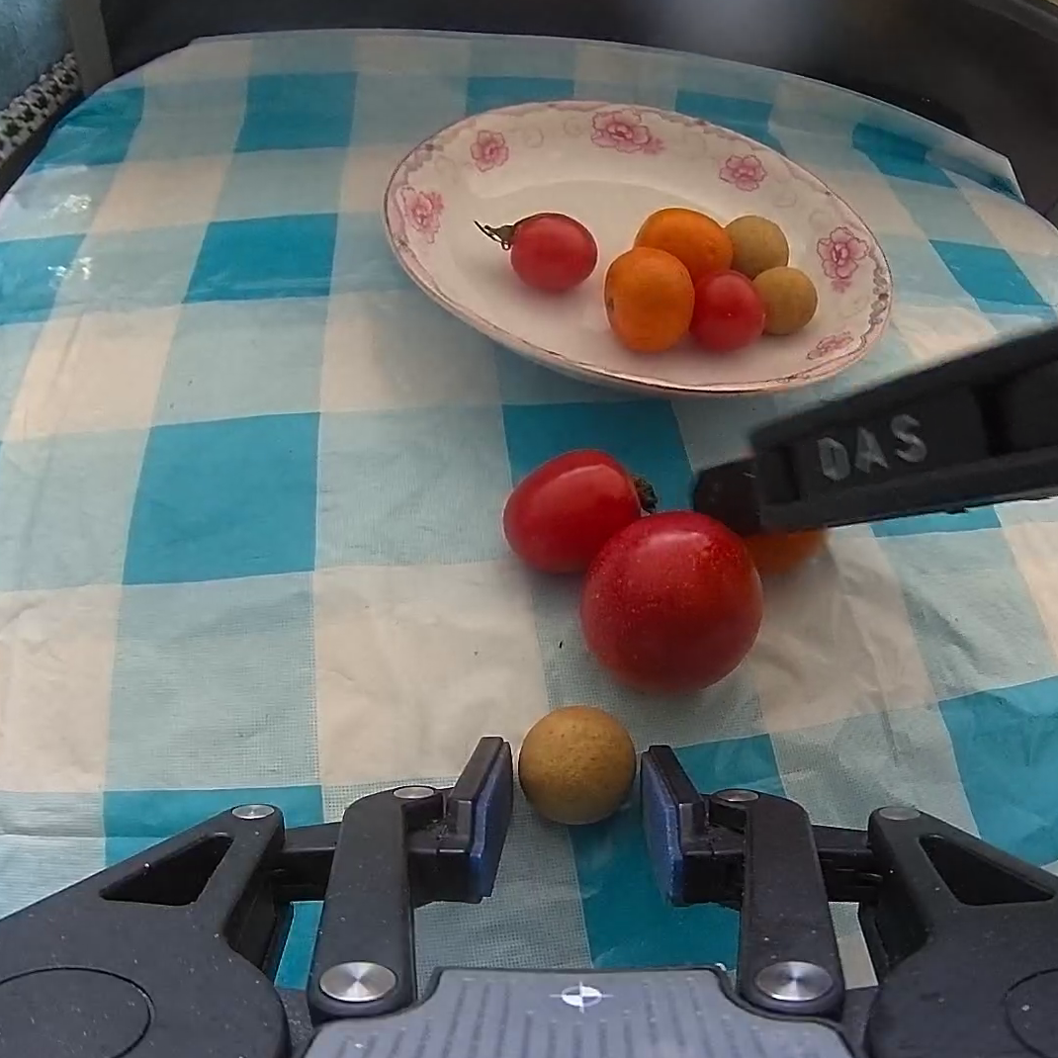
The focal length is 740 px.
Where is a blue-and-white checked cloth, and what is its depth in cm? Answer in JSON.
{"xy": [156, 551], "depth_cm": 17.7}
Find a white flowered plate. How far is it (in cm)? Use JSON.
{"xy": [595, 162], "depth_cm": 27.7}
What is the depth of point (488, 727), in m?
0.173
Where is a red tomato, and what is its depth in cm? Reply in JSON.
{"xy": [672, 595], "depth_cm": 16.0}
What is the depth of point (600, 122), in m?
0.273
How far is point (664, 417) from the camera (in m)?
0.230
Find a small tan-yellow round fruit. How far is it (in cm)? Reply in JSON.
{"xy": [579, 760], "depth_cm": 14.7}
